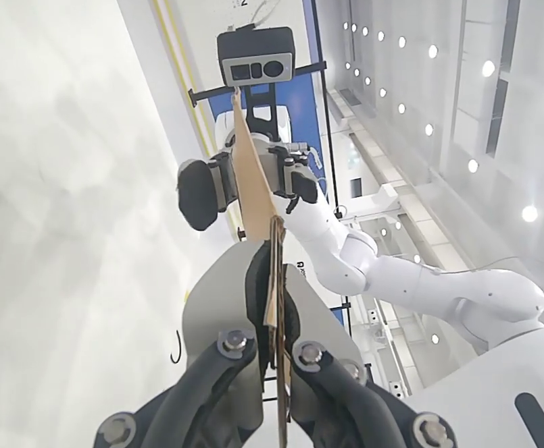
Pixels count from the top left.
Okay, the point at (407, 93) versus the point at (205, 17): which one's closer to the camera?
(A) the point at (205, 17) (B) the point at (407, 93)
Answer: A
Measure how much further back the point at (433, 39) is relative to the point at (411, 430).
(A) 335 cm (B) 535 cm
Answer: B
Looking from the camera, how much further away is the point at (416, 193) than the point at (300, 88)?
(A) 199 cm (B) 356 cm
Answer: B
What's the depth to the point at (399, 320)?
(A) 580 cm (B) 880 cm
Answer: A
